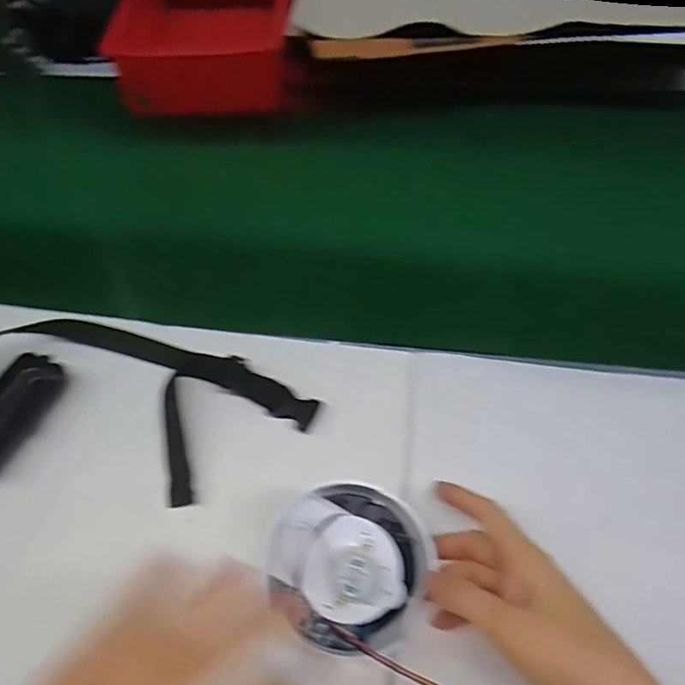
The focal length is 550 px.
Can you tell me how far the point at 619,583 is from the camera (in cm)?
50.2

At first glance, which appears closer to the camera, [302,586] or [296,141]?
[302,586]

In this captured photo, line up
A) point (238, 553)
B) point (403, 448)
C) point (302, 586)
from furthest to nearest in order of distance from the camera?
point (403, 448)
point (238, 553)
point (302, 586)

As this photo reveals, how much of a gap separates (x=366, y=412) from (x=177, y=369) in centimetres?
16.3

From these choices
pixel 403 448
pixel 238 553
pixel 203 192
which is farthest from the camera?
pixel 203 192

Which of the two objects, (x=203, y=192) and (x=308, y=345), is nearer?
(x=308, y=345)

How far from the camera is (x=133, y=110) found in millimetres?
686

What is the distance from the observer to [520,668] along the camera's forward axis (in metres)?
0.31

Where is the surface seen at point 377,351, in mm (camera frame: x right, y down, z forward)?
(29, 9, 494)

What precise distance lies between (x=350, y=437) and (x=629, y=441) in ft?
0.88

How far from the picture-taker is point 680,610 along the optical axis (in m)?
0.46

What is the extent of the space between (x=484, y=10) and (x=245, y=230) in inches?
17.01

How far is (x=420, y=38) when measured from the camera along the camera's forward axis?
2.254ft

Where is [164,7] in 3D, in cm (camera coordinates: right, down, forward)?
(-23.2, -42.9, 72.3)

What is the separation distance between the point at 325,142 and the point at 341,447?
52.6 cm

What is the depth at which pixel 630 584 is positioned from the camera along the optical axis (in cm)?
49.6

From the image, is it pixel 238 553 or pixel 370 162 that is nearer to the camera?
pixel 238 553

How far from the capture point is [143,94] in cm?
67.7

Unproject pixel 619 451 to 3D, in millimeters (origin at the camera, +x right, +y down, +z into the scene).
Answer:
(252, 103, 538)

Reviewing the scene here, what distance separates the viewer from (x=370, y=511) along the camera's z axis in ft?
1.25

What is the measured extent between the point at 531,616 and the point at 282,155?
0.67m

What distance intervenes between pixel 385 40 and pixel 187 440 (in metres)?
0.53

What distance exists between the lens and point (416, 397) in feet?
1.55
